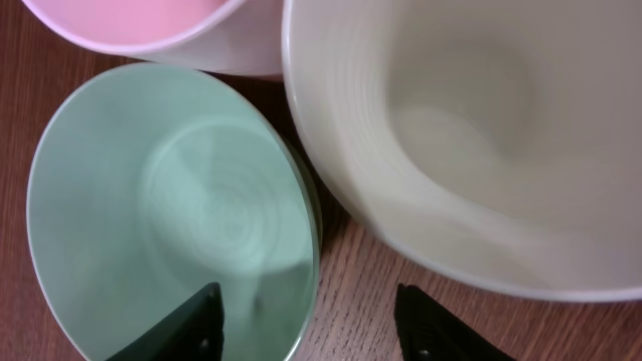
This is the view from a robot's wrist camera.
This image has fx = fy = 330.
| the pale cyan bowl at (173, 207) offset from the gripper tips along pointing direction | 3in |
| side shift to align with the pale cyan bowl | 3in left |
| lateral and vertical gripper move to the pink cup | 1in left / 3in up |
